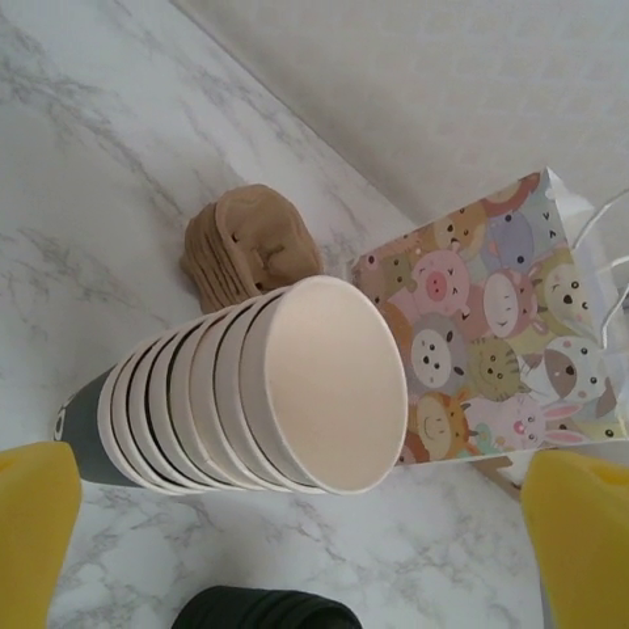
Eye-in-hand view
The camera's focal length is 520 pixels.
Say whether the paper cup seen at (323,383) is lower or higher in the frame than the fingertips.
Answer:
Higher
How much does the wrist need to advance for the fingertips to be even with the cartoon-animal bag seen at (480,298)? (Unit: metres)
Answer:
Around 0.303 meters
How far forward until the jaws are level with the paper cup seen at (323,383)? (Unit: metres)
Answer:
Around 0.115 meters
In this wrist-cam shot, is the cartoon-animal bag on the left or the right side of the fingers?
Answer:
Right
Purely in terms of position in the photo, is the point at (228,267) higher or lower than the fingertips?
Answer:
Higher
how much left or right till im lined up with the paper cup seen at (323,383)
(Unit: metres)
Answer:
Right: 0.008 meters
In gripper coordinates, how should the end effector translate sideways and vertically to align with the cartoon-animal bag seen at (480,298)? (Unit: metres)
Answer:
Right: 0.143 meters, down: 0.123 meters
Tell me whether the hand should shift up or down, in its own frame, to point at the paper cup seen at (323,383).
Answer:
Down
